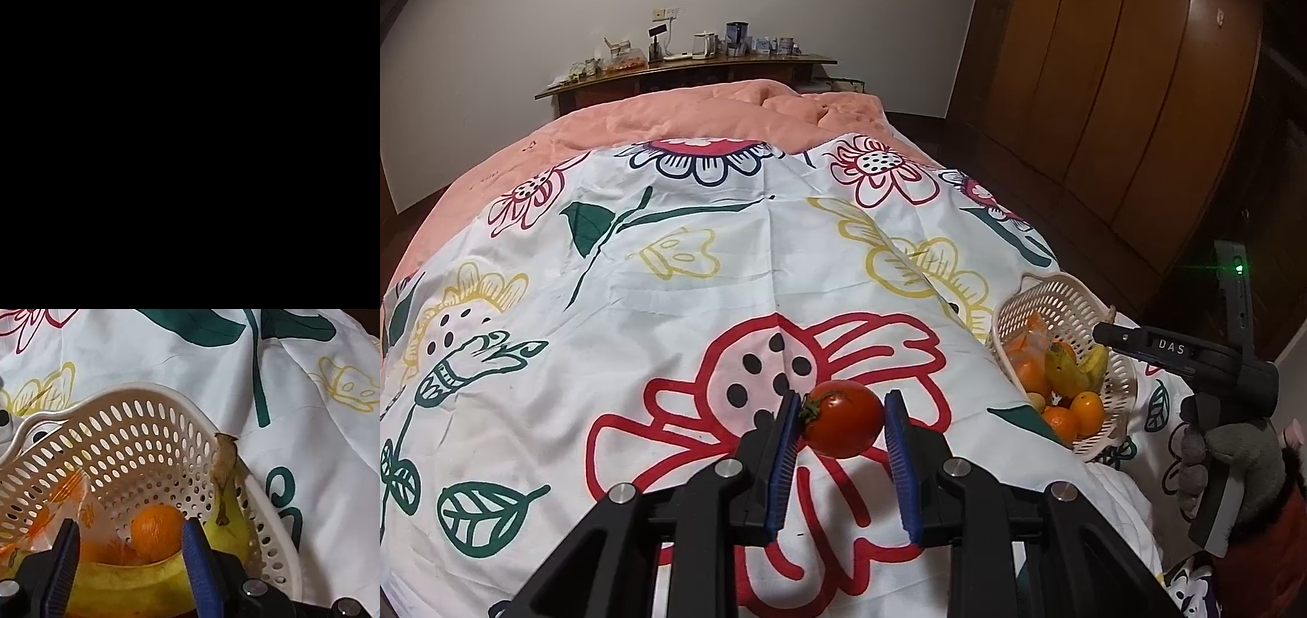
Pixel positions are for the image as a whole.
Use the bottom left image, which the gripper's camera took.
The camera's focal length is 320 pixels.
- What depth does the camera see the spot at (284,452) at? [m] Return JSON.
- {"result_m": 0.198}
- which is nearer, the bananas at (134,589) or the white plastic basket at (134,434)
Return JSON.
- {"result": "bananas"}
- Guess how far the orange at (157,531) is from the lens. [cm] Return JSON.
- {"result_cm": 17.8}
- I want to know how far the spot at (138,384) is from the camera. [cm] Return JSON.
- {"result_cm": 16.5}
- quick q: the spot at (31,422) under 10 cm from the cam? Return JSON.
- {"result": false}
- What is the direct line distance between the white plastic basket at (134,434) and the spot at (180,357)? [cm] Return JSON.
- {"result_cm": 10.7}
